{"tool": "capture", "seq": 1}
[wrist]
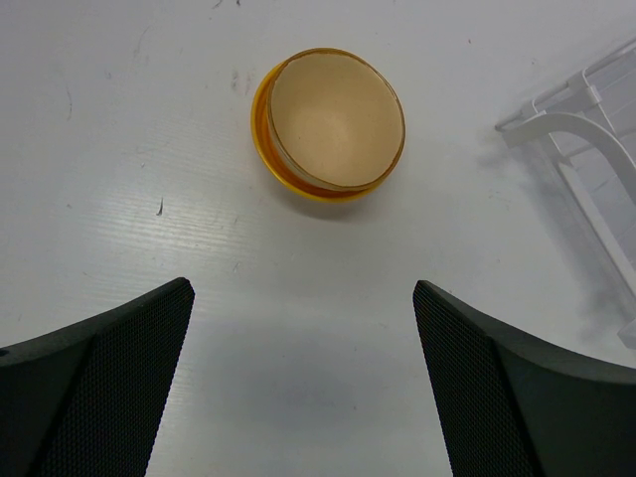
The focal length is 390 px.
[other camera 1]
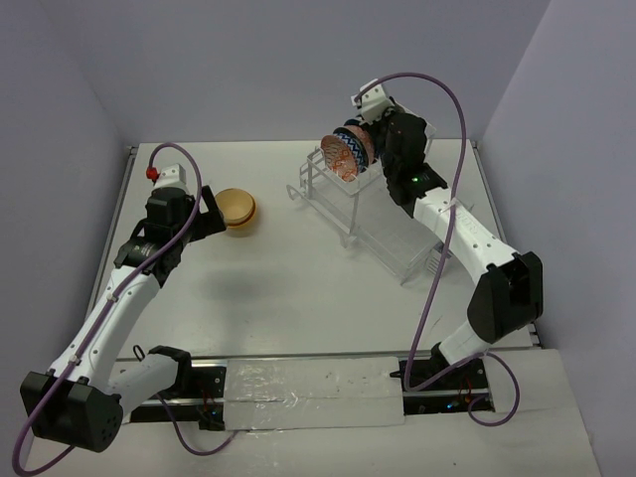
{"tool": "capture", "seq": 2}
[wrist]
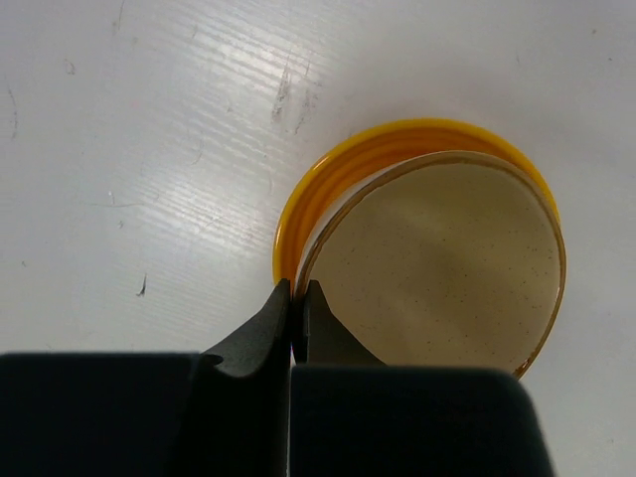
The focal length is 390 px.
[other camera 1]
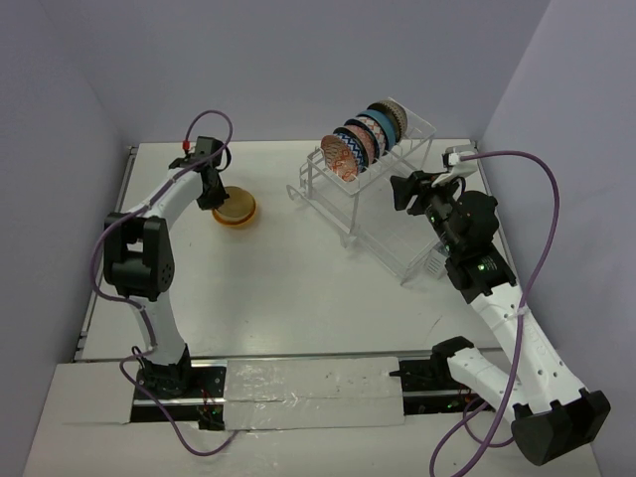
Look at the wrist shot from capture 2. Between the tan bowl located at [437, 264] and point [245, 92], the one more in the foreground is the tan bowl located at [437, 264].
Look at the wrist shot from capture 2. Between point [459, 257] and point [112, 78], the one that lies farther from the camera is point [112, 78].
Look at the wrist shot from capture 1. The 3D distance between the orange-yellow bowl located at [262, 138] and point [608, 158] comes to 248 millimetres.
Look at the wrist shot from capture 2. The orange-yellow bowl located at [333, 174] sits 170 millimetres from the camera.
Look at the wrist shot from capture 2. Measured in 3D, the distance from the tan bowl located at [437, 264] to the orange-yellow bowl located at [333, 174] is 58 millimetres.
